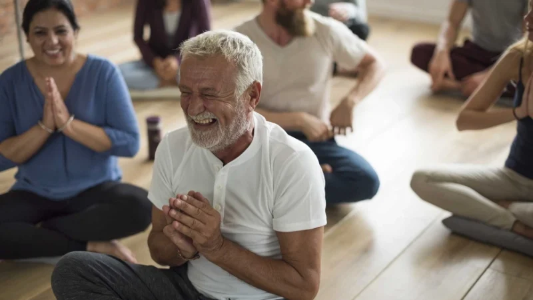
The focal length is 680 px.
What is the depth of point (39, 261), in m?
2.566
